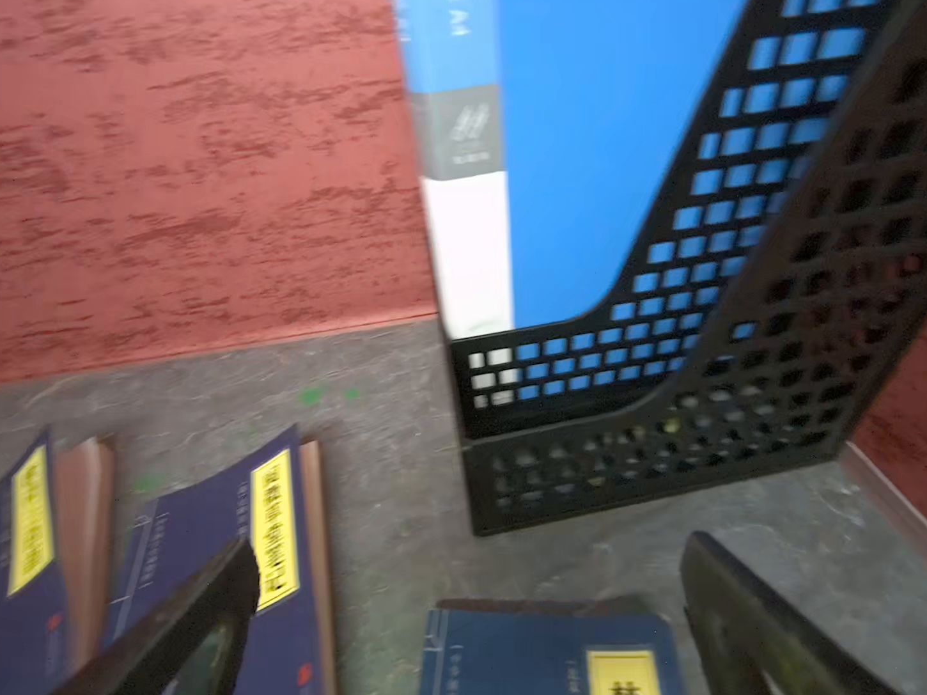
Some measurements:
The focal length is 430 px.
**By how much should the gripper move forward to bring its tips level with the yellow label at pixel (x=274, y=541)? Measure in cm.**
12.4 cm.

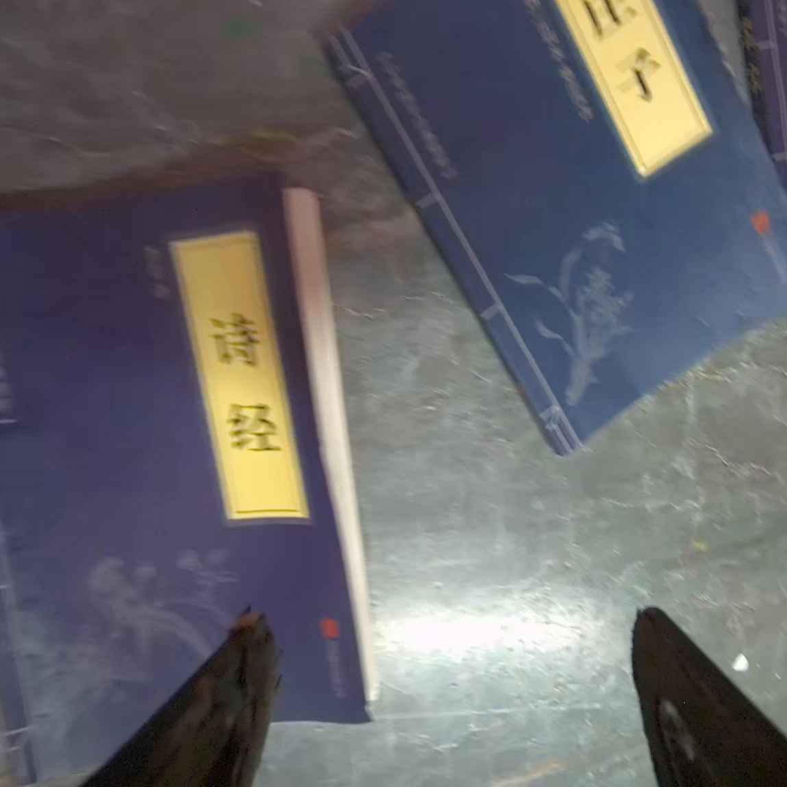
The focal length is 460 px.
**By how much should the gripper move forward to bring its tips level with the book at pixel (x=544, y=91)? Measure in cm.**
15.3 cm.

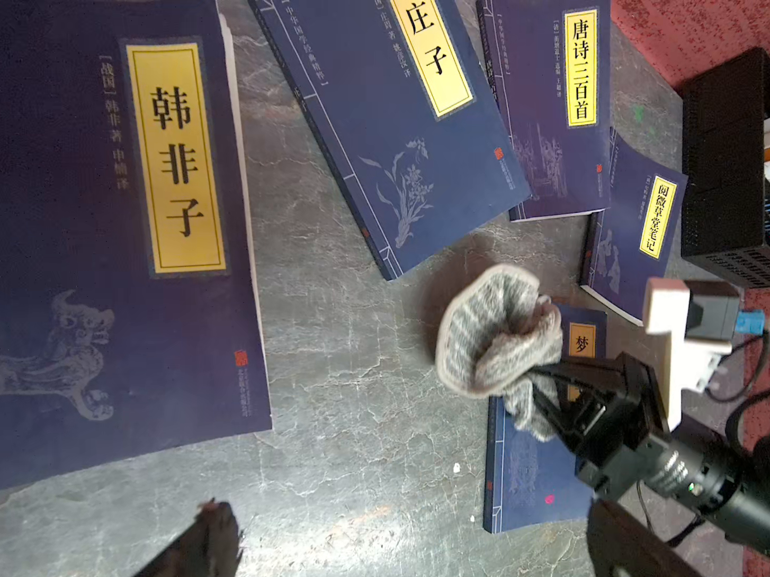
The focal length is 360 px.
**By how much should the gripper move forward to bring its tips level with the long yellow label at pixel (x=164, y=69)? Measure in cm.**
12.4 cm.

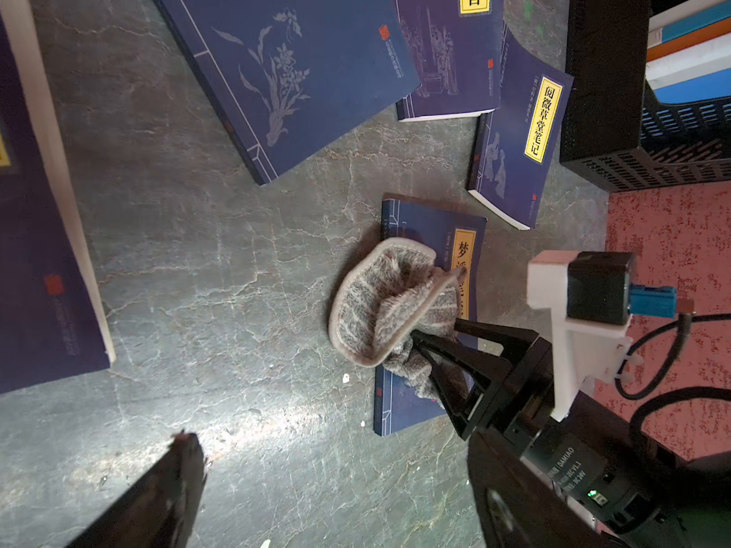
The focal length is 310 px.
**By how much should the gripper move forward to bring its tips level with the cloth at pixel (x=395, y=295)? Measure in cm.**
15.4 cm.

